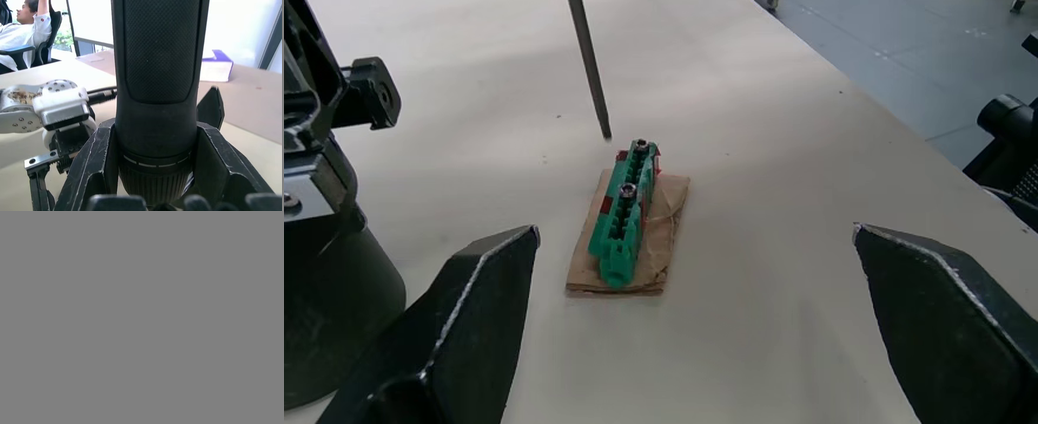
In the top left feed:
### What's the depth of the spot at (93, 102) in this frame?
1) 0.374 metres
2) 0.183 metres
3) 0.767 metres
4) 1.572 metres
2)

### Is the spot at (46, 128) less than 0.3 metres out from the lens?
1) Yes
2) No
1)

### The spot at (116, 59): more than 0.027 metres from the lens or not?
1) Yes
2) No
1)

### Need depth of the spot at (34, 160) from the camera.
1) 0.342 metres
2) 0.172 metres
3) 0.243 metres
2)

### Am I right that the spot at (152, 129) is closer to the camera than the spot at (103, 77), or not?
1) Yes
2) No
1)

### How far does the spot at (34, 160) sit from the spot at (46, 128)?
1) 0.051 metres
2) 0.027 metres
1)

